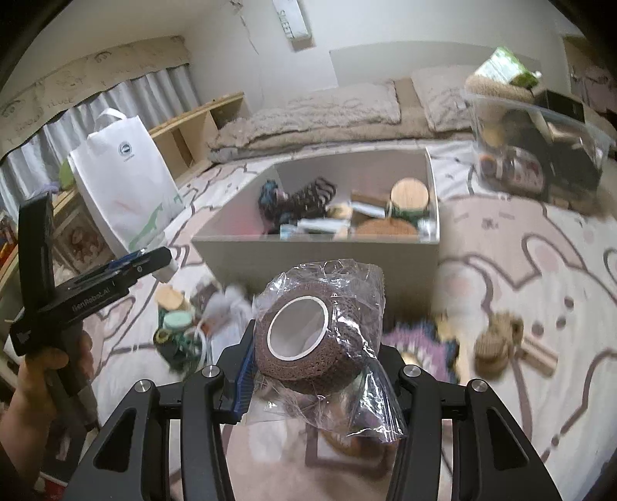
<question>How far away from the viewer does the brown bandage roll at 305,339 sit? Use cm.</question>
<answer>It's about 9.5 centimetres away.</answer>
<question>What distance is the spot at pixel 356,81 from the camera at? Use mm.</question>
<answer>Roughly 926 millimetres.</answer>
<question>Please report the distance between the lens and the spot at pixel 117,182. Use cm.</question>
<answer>About 44.6 centimetres.</answer>
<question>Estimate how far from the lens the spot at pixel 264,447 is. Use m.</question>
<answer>0.183 metres from the camera.</answer>
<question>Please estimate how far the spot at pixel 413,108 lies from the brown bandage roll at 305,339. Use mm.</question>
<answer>Roughly 990 millimetres in a straight line.</answer>
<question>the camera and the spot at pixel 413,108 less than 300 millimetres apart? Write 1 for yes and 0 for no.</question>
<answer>0</answer>
